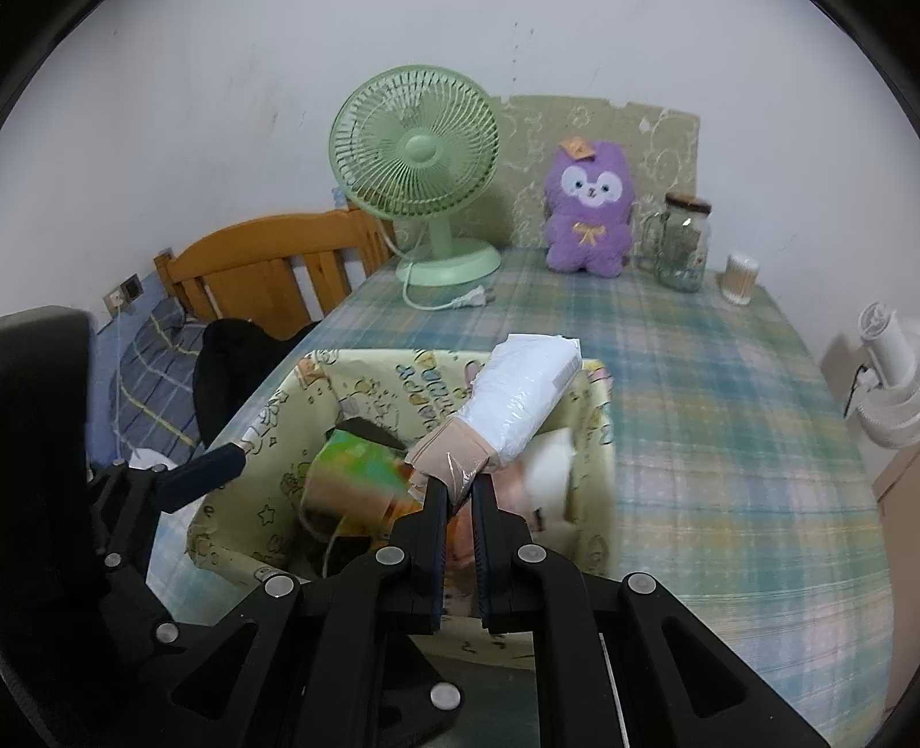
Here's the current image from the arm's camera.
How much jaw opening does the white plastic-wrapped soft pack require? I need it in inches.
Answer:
About 1.3 inches
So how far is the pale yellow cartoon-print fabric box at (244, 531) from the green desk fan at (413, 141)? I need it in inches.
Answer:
About 16.2 inches
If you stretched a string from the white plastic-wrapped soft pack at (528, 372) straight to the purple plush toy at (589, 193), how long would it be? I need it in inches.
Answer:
About 16.9 inches
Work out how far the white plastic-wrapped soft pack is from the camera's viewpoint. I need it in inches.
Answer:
About 5.5 inches
